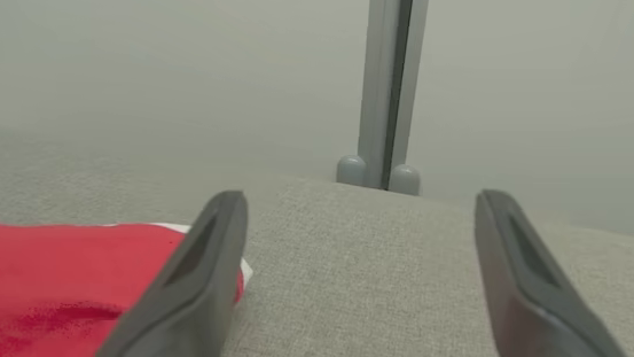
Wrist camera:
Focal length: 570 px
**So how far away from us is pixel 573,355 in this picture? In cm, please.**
7 cm.

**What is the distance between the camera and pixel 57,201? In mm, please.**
376 mm.

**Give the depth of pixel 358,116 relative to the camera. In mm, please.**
734 mm.

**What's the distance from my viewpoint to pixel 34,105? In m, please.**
0.86 m.

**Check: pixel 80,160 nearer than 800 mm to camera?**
Yes.

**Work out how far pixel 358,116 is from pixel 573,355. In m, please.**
0.67 m.

